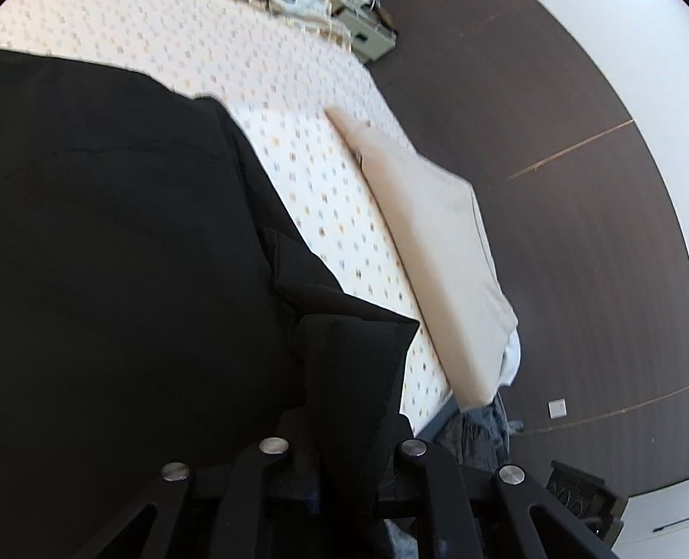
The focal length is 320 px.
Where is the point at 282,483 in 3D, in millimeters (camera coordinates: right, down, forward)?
(-15, 47, 63)

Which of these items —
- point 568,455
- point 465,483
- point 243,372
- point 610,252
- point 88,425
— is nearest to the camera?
point 465,483

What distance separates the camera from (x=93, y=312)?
104 mm

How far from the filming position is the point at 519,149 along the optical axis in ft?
3.458

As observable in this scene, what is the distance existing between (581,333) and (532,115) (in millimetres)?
892

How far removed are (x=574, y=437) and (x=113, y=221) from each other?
1731 mm

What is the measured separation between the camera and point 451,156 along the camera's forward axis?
123.9 cm

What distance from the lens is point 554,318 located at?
1.106m

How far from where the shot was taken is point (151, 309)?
123 millimetres

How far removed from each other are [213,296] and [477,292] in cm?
34.8

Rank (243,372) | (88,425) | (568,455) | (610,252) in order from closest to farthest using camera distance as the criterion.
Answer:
1. (88,425)
2. (243,372)
3. (610,252)
4. (568,455)

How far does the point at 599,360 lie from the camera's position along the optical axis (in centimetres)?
99.6

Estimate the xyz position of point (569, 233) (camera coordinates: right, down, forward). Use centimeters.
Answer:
(86.3, -19.2, 100.3)

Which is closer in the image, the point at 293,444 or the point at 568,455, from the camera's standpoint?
the point at 293,444

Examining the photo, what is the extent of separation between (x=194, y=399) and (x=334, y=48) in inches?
24.86

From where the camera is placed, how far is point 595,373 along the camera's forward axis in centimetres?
101.2

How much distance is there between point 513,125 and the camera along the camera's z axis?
3.416 ft

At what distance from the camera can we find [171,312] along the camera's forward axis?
0.129m

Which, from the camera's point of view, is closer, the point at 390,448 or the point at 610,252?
the point at 390,448

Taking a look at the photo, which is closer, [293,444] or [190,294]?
[293,444]

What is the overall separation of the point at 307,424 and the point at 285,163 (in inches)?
10.35

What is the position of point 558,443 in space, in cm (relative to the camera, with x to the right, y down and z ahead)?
(105.1, 77.6, 114.8)

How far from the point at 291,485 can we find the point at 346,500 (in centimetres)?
1.5
